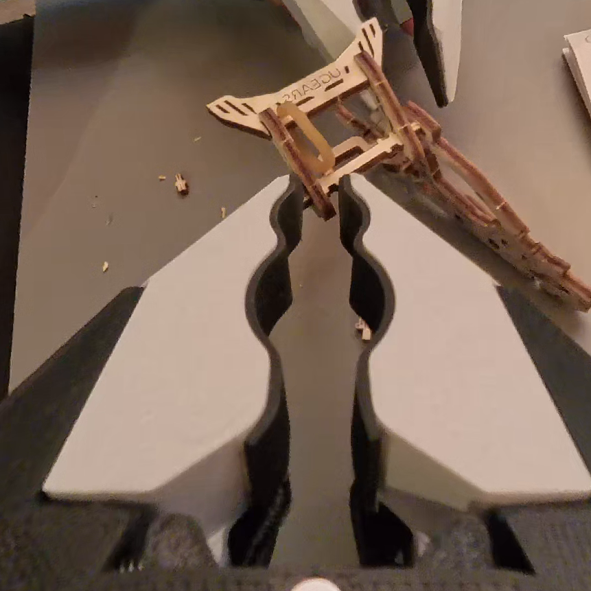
- Which has the lower depth value, point [182, 425] or point [521, 133]?
- Point [182, 425].
- So how far away from us is point [171, 435] in this picture?
- 7.3 centimeters.
- Need depth of point [384, 511] from the camera.
- 16.2 centimeters.
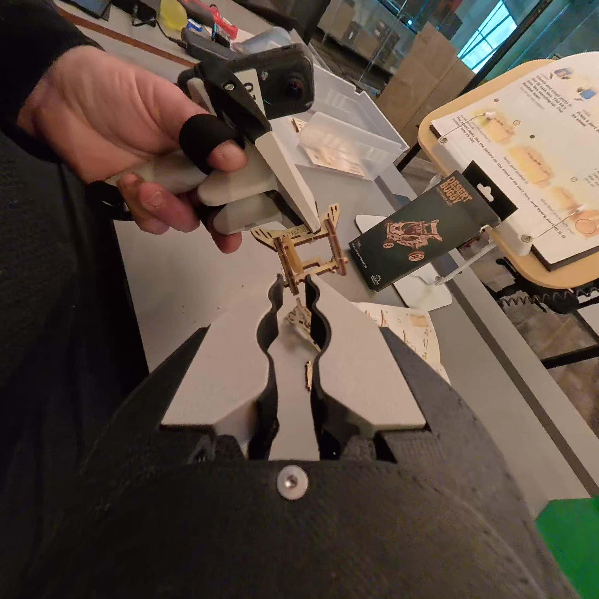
- Which has the lower depth value, point [469, 379] or point [252, 143]?
- Point [252, 143].
- So how far away from us is point [520, 70] in this picture?
- 42.6 centimeters.
- Need depth of point [480, 247] from the camera.
- 296.4 centimeters.
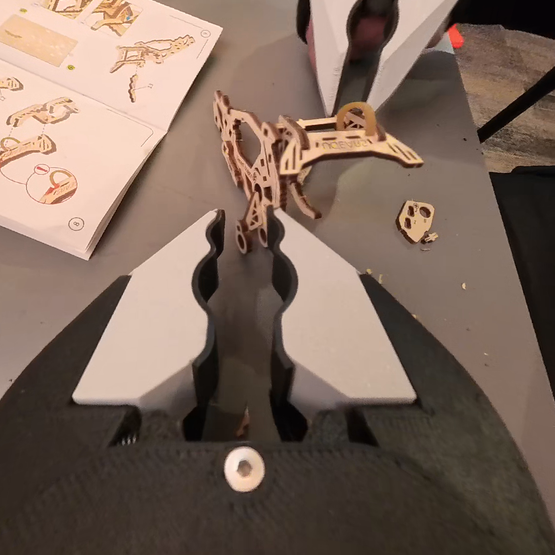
- Which has the lower depth value, point [49, 334] or point [49, 95]?
- Point [49, 334].
- So how far away from us is point [527, 320] in this picture?
- 21.7 centimeters.
- Need depth of point [123, 333] from the camera.
- 7.5 centimeters.
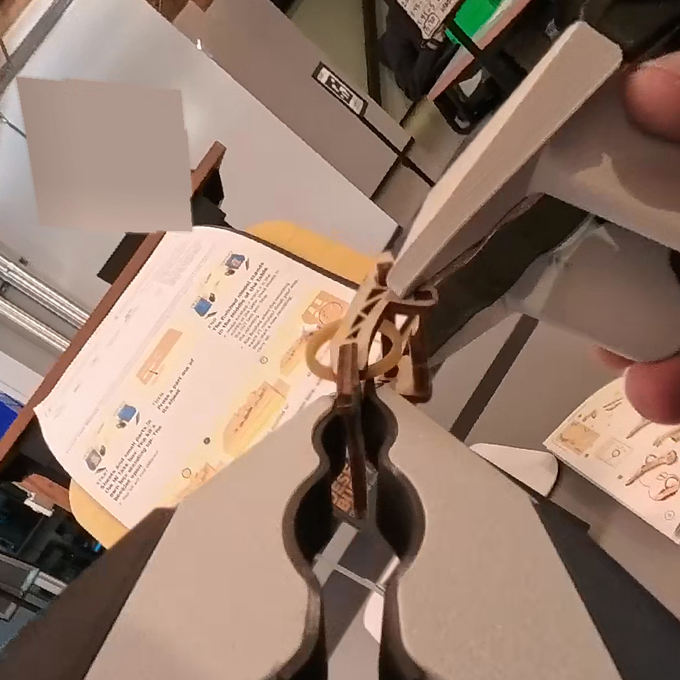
- Which has the lower depth value, point [392, 485] or point [250, 396]?
- Point [392, 485].
- So how far away from us is point [321, 636] in this picture?
- 6.8 centimeters.
- Need depth of point [68, 277] from the camera.
- 452.1 centimeters.
